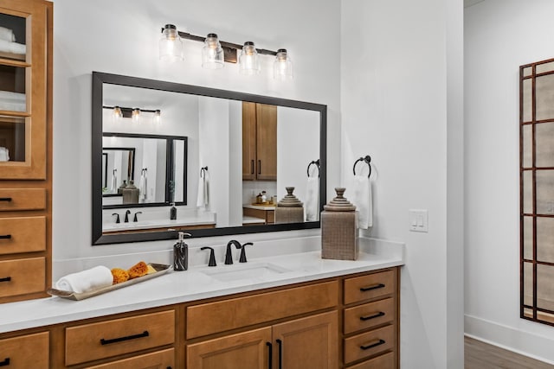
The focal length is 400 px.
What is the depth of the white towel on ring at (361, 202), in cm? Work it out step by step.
Edges: (361, 175), (362, 229)
Real span ≈ 33.6 cm
Apparent span = sqrt((362 - 361)^2 + (229 - 175)^2) = 54 px
Depth = focal length * real span / apparent span = 400 * 33.6 / 54 = 248.9 cm
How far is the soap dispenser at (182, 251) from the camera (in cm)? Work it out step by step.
Edges: (182, 231), (179, 271)
Real span ≈ 20.2 cm
Apparent span = sqrt((182 - 179)^2 + (271 - 231)^2) = 40 px
Depth = focal length * real span / apparent span = 400 * 20.2 / 40 = 202.0 cm
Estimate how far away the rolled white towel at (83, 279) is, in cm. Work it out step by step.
Edges: (53, 288), (111, 272)
Real span ≈ 23.3 cm
Apparent span = sqrt((111 - 53)^2 + (288 - 272)^2) = 60 px
Depth = focal length * real span / apparent span = 400 * 23.3 / 60 = 155.3 cm
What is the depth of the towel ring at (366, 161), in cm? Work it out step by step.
Edges: (368, 155), (368, 178)
Real span ≈ 15.1 cm
Apparent span = 178 - 155 = 23 px
Depth = focal length * real span / apparent span = 400 * 15.1 / 23 = 262.6 cm
